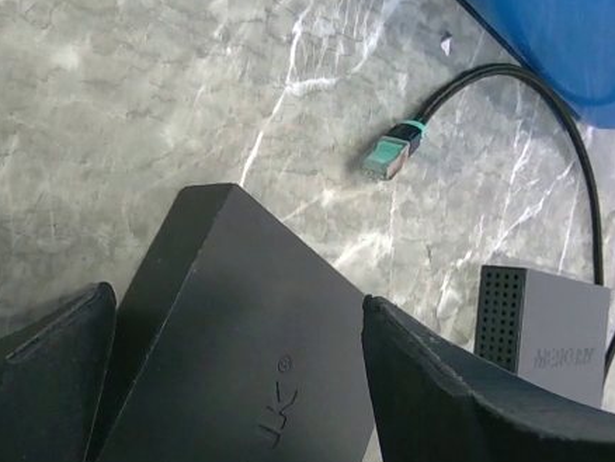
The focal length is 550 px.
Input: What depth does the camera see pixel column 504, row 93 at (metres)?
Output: 0.338 metres from the camera.
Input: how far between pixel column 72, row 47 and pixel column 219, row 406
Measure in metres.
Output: About 0.104 metres apart.
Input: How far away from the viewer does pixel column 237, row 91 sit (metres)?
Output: About 0.184 metres from the camera.
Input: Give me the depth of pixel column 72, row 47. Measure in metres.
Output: 0.140 metres, roughly.
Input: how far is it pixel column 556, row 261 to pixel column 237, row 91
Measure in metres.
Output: Just about 0.311 metres.
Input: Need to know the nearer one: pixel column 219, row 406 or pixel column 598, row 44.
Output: pixel column 219, row 406
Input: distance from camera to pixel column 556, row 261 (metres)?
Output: Around 0.410 metres.
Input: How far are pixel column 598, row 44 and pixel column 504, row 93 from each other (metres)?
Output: Straight line: 0.053 metres.
